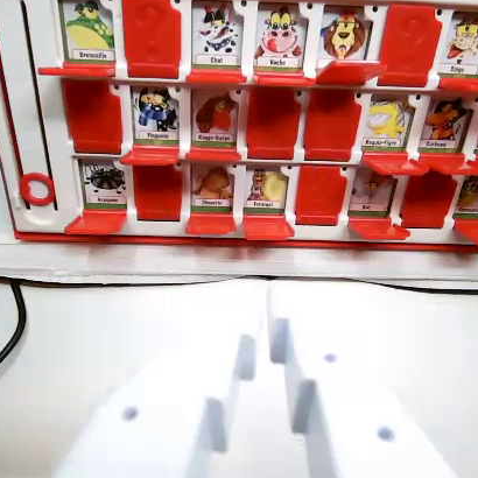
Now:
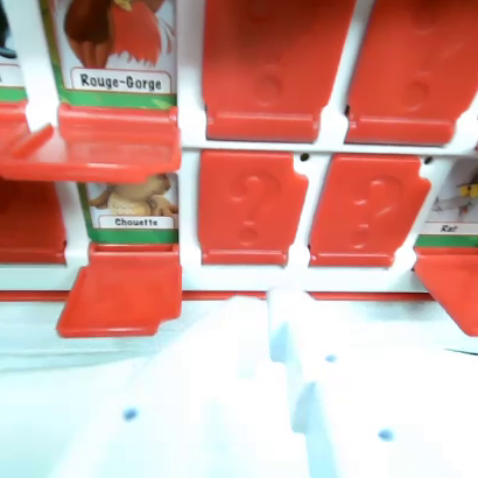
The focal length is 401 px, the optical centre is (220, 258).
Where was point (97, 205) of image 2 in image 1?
[195, 193]
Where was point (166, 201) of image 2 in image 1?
[227, 191]
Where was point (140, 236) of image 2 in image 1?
[213, 209]
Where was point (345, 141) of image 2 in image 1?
[305, 159]
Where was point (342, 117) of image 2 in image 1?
[302, 149]
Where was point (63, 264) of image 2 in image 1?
[178, 220]
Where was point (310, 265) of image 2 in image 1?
[296, 223]
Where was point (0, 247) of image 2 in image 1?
[152, 211]
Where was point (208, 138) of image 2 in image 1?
[248, 157]
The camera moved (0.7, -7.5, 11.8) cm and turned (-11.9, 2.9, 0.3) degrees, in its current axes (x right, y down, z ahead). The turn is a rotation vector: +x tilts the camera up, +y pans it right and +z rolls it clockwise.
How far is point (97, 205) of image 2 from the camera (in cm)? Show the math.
Match in image 1: (195, 193)
Lens distortion: small
Without the rotation = (195, 193) rotated by (11.9, -2.9, -0.3) degrees = (172, 103)
Shift in y = 103 - 205 = -102 px
Pixels from centre = 103 - 258 = -155 px
Depth = (focal length * move down - pixels from centre * move ahead) / shift = (401 * (-7.5) - (-155) * 11.8) / (-102) = (-3007.5 - (-1829)) / (-102) = -1178.5 / (-102) = 11.6 cm
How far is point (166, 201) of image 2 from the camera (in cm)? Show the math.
Match in image 1: (227, 191)
Lens distortion: small
Without the rotation = (227, 191) rotated by (11.9, -2.9, -0.3) degrees = (206, 101)
Shift in y = 101 - 201 = -100 px
Pixels from centre = 101 - 258 = -157 px
Depth = (focal length * move down - pixels from centre * move ahead) / shift = (401 * (-7.5) - (-157) * 11.8) / (-100) = (-3007.5 - (-1852.6)) / (-100) = -1154.9 / (-100) = 11.5 cm
